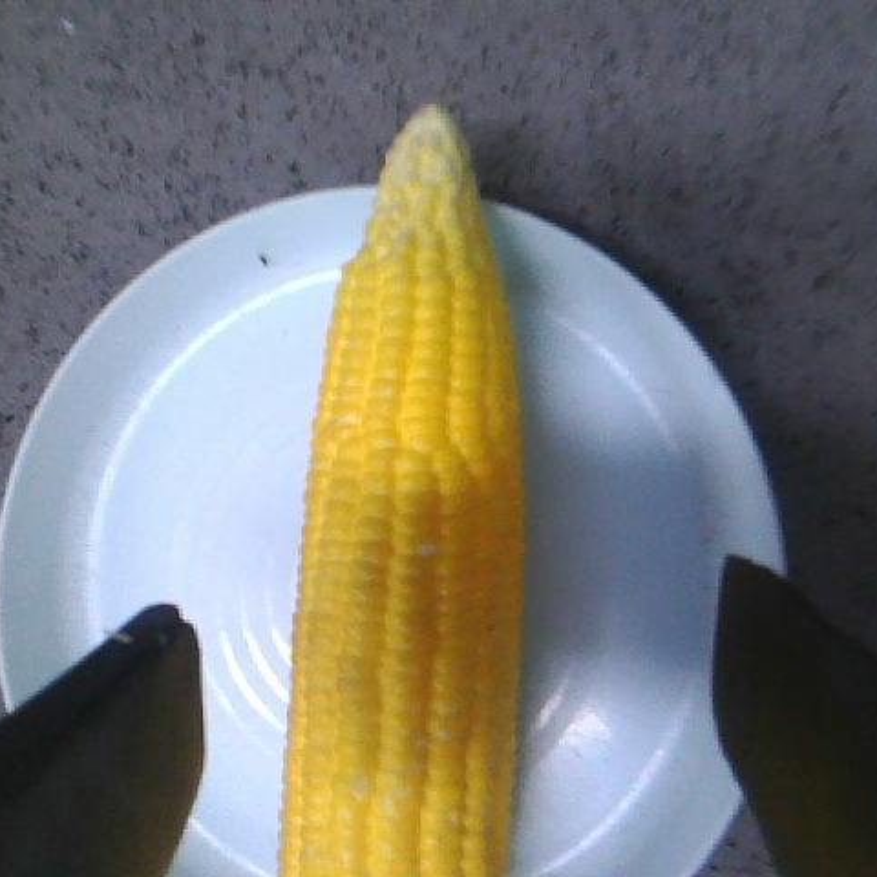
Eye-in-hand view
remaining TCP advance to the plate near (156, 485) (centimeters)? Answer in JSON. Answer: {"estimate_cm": 11.2}
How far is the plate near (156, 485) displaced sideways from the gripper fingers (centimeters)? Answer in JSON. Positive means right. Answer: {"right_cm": -7.8}
